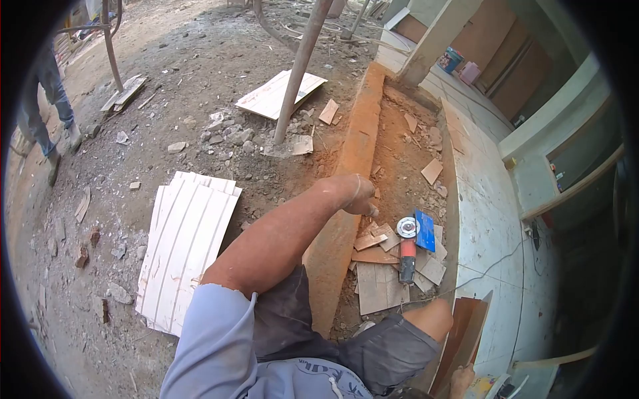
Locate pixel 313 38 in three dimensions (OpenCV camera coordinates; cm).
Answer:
(-1.7, -45.5, 42.8)

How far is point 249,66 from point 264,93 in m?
0.494

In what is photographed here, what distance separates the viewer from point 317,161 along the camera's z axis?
2.846 feet

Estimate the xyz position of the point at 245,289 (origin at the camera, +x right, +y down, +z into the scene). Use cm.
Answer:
(-9.4, 10.9, 23.2)

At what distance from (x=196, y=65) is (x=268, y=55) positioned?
0.554 metres

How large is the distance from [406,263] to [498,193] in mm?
1158

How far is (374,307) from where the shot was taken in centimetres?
70.5

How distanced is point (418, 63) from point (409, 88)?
234 mm

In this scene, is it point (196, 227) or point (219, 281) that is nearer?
point (219, 281)

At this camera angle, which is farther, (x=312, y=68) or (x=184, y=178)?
(x=312, y=68)

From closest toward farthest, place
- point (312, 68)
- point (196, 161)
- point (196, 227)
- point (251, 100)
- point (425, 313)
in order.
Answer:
point (425, 313), point (196, 227), point (196, 161), point (251, 100), point (312, 68)

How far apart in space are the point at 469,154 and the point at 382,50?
1.370 meters

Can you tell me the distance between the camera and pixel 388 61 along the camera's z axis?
62.63 inches

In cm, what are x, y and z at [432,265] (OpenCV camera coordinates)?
(52.0, 28.2, 80.6)

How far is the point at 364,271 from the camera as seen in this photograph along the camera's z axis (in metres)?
0.739

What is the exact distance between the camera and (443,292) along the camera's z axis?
75.4 centimetres

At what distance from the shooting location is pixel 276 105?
0.856m

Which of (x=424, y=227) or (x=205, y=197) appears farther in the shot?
(x=424, y=227)

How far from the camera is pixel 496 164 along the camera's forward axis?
1.313 m

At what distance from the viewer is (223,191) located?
618mm

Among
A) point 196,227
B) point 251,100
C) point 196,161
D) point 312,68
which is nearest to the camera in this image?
point 196,227

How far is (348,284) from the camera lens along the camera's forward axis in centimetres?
71.7

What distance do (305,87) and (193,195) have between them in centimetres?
81.1
